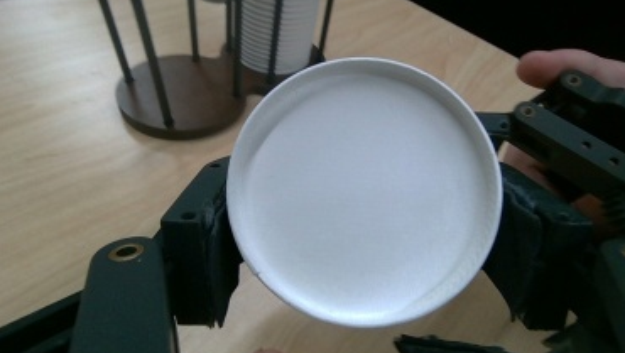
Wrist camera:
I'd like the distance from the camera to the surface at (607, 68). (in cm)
The camera is 15.2 cm from the surface at (607, 68).
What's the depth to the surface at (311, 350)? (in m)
0.203 m or so.
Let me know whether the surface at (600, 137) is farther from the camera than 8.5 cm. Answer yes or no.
yes
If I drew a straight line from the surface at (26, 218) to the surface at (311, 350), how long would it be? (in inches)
About 7.7 in, straight-line.
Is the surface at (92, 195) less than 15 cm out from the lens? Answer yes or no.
no
